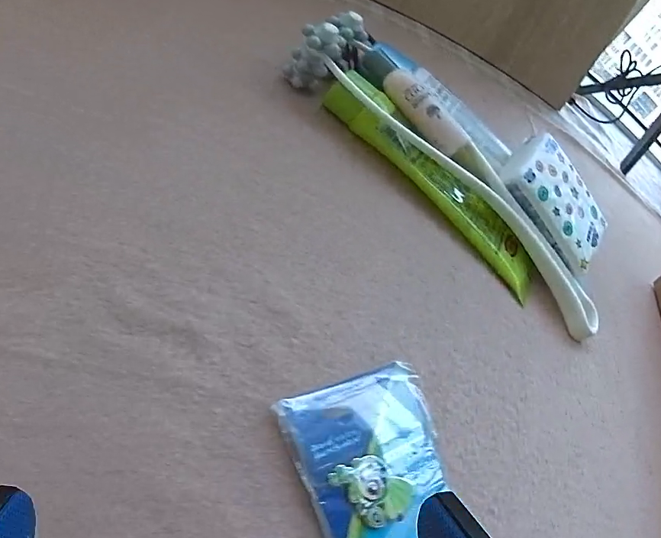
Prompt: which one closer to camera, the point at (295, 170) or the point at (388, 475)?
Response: point at (388, 475)

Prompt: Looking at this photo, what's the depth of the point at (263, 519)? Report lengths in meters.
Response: 0.132

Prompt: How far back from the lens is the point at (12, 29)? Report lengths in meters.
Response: 0.196

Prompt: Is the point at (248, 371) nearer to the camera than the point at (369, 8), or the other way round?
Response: point at (248, 371)

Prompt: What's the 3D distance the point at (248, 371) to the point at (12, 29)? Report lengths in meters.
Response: 0.230

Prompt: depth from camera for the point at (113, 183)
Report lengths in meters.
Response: 0.171

